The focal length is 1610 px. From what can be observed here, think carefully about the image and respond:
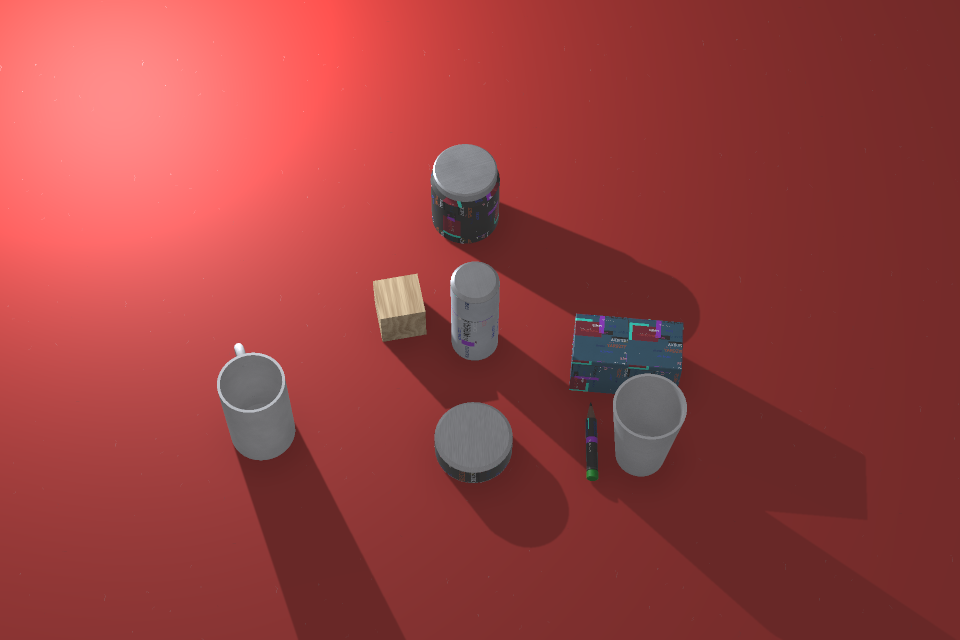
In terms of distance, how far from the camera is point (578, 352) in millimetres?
1754

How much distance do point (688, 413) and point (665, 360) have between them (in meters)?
0.08

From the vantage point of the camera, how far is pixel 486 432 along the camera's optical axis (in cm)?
174.2

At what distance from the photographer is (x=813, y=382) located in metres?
1.82

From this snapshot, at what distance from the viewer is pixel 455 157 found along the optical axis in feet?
6.06

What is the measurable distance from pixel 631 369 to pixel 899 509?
32.6 cm

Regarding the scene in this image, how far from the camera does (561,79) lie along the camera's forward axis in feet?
6.67

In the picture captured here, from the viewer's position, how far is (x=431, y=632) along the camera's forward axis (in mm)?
1664

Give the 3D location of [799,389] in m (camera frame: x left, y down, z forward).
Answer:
(-0.360, 0.078, 1.811)

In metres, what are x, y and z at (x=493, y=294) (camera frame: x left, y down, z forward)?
(-0.014, -0.027, 1.719)

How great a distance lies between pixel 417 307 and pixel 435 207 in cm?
13.6

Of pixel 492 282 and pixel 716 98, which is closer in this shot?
pixel 492 282

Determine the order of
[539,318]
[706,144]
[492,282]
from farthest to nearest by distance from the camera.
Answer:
[706,144]
[539,318]
[492,282]

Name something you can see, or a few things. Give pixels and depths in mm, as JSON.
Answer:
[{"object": "can", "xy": [475, 310], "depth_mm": 1727}, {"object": "cup", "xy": [649, 417], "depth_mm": 1750}]

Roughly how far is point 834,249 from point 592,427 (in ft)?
1.26

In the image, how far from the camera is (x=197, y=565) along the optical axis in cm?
170.0

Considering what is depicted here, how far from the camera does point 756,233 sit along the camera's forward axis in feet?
6.29

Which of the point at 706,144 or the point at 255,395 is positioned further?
the point at 706,144
